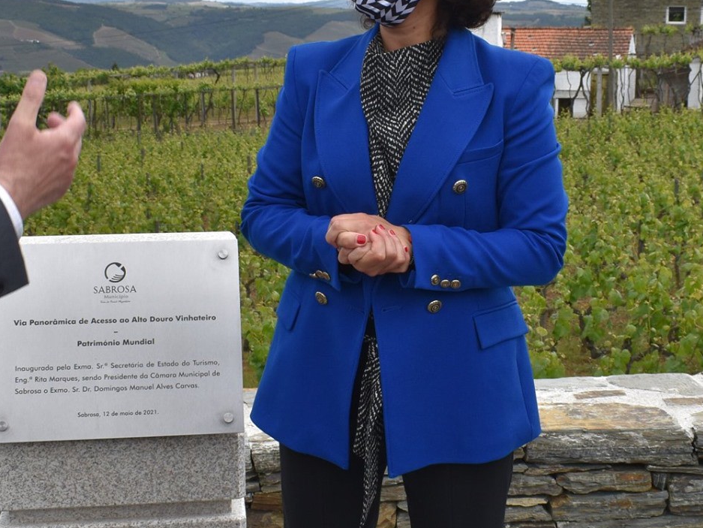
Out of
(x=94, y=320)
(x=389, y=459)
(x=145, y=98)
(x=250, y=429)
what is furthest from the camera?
(x=145, y=98)

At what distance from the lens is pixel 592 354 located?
6172 millimetres

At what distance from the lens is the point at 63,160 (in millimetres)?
1742

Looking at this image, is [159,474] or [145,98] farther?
[145,98]

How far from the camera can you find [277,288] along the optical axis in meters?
6.79

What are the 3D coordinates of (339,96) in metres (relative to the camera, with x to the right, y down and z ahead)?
(-0.03, -0.38, 2.44)

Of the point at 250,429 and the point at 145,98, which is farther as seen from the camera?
the point at 145,98

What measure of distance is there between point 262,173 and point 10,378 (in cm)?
91

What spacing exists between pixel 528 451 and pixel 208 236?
1.42 meters

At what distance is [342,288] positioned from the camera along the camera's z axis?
94.6 inches

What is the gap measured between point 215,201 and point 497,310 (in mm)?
9029

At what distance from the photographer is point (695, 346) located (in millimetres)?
5454

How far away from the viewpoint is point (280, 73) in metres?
39.7

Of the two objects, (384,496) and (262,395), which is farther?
(384,496)

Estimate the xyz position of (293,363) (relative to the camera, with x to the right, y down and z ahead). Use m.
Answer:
(-0.13, 0.22, 2.46)

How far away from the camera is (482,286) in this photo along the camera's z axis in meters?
2.31

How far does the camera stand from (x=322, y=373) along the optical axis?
242cm

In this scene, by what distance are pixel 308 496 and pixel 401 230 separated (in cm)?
65

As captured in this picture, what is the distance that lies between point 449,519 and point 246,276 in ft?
17.8

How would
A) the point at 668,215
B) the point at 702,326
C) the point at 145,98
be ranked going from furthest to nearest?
the point at 145,98 > the point at 668,215 > the point at 702,326

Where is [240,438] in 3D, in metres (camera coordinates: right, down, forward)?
(-0.30, 0.48, 3.00)

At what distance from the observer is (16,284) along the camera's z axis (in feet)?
5.72

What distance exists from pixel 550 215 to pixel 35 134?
3.77ft
